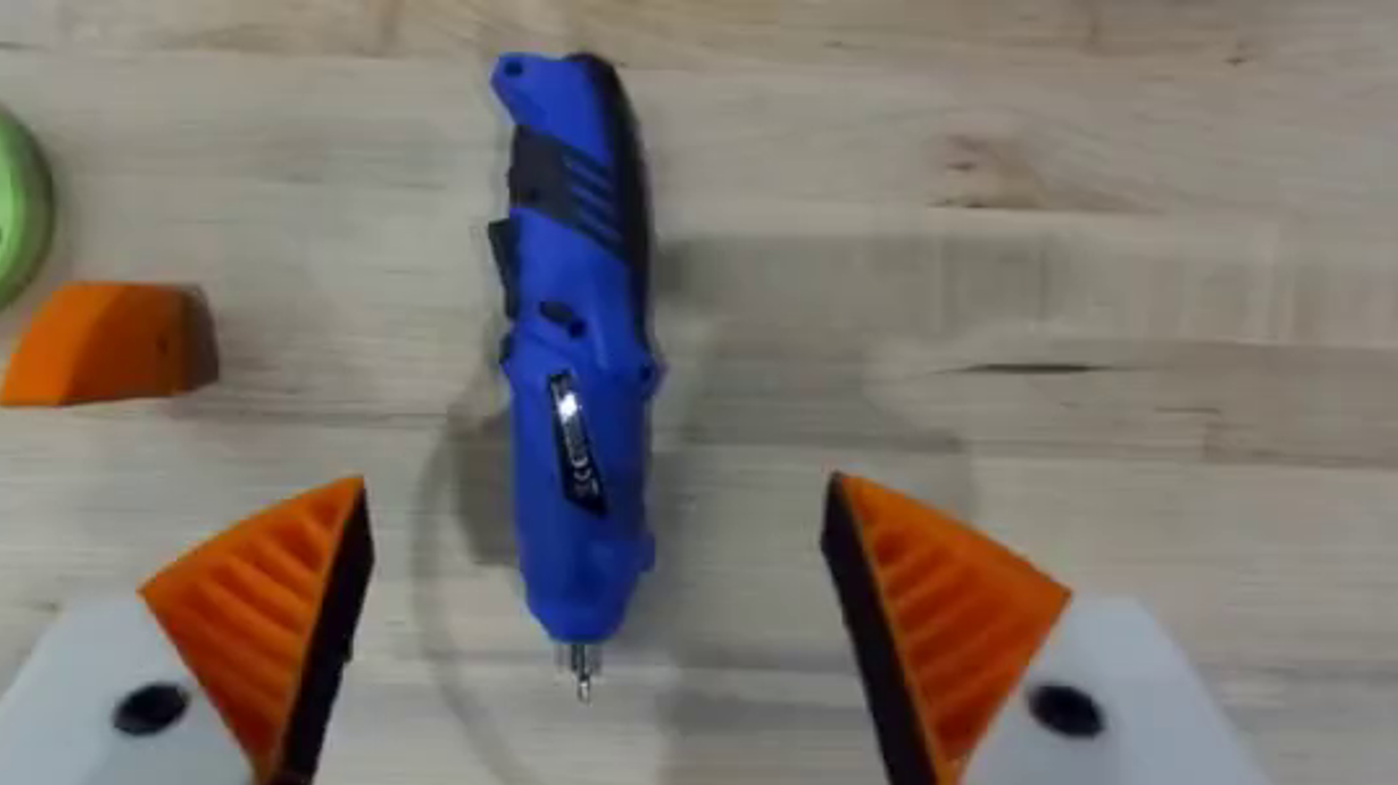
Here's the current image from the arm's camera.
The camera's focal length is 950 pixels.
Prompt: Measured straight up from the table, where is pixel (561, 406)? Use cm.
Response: 4.4

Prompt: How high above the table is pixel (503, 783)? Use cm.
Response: 0.0

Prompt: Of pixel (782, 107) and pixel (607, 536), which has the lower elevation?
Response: pixel (782, 107)

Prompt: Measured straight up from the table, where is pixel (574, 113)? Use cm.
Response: 3.6

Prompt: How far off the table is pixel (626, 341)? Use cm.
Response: 3.6

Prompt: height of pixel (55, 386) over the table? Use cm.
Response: 8.6

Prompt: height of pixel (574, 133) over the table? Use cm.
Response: 3.6

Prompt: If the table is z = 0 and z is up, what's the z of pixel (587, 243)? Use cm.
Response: 3.8

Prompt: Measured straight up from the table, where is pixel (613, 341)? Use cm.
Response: 3.8

